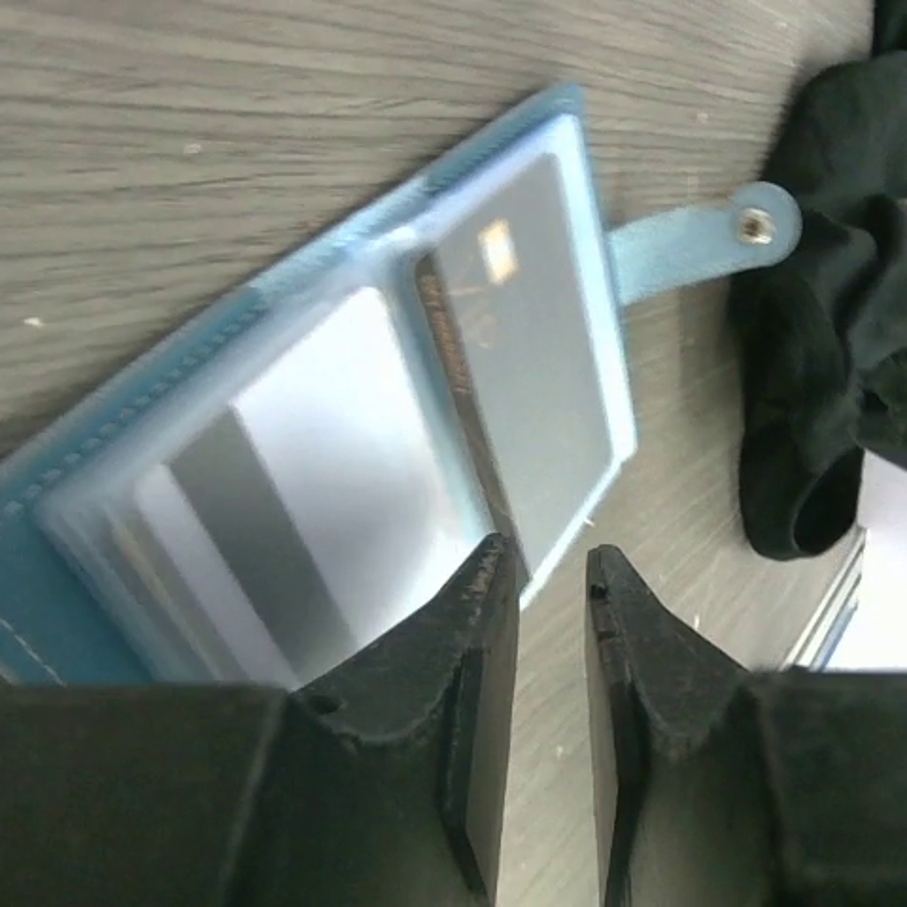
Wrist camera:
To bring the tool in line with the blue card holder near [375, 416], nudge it left.
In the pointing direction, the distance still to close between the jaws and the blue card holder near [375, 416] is 0.9 cm.
